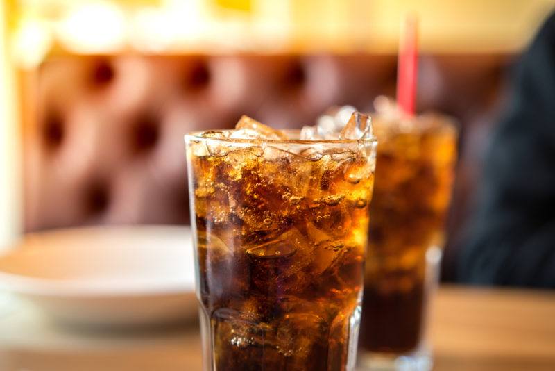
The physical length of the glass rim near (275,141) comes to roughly eighty-one millimetres.
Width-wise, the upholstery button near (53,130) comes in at twenty millimetres.
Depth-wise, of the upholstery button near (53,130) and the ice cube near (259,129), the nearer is the ice cube.
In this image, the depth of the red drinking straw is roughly six hundred five millimetres.
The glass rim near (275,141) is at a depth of four hundred twelve millimetres.
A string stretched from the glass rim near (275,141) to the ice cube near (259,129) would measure twenty-seven millimetres.
